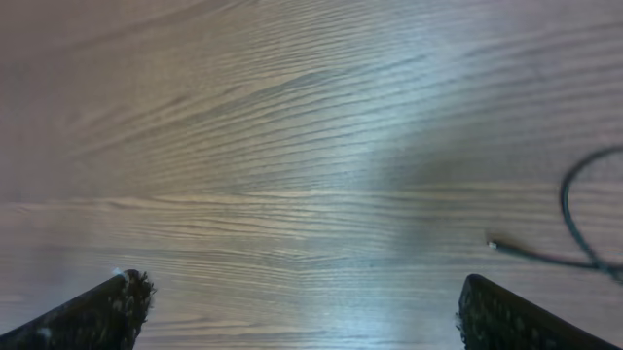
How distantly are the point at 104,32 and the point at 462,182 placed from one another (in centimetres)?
45.5

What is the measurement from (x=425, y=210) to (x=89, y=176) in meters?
0.448

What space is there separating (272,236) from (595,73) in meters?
0.327

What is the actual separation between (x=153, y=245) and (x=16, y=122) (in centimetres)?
30.0

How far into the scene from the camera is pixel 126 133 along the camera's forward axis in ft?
1.343

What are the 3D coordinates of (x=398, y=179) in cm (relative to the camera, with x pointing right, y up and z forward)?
(8.7, -0.6, 30.6)

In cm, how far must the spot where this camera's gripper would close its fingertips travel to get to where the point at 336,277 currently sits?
26.2

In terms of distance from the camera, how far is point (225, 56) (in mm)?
347

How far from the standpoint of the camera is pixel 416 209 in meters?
0.304

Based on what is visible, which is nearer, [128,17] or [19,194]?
[128,17]

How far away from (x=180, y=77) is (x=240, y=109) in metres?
0.088

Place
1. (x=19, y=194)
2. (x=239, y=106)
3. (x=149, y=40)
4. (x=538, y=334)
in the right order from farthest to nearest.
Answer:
1. (x=19, y=194)
2. (x=149, y=40)
3. (x=239, y=106)
4. (x=538, y=334)

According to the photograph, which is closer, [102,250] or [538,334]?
[538,334]

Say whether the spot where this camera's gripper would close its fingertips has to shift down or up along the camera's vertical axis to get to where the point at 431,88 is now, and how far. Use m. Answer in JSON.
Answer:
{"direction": "up", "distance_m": 0.111}

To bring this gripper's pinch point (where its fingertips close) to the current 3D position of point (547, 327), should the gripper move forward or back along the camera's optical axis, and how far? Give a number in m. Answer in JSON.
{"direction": "back", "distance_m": 0.032}

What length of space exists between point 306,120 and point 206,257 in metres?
0.216

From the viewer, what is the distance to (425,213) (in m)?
0.302

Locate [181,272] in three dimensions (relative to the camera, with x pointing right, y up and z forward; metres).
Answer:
(-0.168, -0.131, 0.415)

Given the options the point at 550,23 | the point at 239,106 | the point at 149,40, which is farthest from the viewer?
the point at 149,40

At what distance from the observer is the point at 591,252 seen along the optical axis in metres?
0.261

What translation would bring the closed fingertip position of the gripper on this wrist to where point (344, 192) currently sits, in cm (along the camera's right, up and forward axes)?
(3.7, 1.6, 23.1)

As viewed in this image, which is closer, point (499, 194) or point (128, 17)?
point (499, 194)

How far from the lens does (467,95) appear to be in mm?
275

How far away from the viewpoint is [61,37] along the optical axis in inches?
16.59

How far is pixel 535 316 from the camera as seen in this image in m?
0.067

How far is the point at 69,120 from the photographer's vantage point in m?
0.440

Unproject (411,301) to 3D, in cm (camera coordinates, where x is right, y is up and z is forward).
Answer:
(10.4, -13.1, 32.0)
